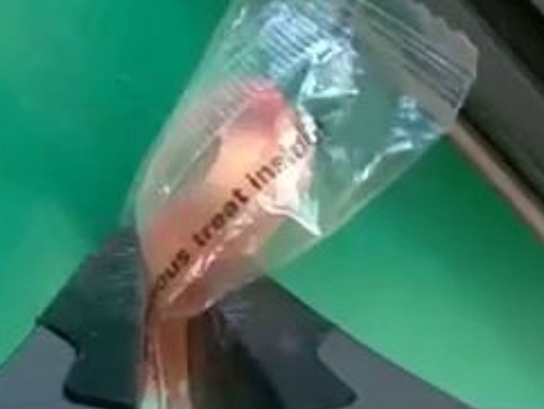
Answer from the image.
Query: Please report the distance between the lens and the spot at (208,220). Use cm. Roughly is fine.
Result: 9
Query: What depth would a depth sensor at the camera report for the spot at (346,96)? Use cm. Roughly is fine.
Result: 9
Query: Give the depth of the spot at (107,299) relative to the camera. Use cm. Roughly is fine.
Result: 8
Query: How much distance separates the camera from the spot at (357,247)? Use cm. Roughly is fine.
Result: 12
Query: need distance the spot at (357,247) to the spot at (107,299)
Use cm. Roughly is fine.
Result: 5
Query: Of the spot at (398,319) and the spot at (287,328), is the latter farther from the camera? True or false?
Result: false
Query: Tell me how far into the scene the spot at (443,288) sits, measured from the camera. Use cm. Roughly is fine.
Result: 13
